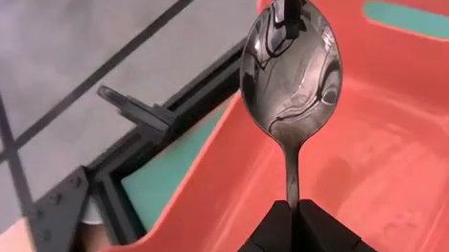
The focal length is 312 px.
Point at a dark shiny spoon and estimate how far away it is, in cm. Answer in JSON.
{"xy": [291, 65], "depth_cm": 11.5}
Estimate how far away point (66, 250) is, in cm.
22.2
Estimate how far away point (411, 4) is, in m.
0.140
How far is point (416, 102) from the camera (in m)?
0.193
